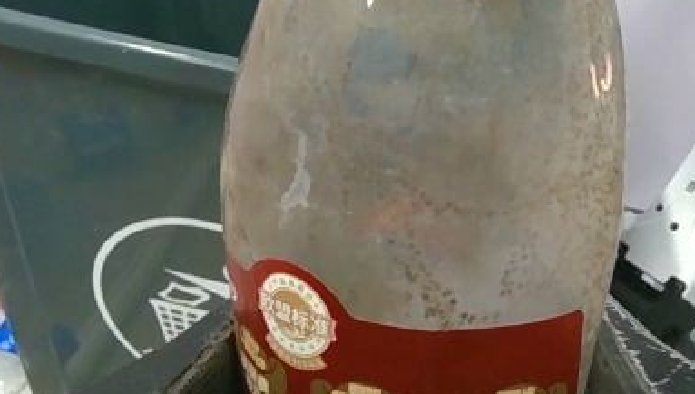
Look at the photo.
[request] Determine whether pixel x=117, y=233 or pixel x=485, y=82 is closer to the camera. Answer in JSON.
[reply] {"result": "pixel x=485, y=82"}
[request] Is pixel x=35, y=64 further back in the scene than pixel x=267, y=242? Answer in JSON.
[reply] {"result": true}
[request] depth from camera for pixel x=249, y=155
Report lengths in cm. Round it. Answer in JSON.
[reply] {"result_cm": 10}
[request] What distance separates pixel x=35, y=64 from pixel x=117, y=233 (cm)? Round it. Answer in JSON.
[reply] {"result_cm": 9}
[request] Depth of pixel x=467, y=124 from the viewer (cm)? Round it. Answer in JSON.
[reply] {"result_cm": 9}
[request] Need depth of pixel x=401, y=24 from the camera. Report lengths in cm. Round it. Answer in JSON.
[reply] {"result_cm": 9}
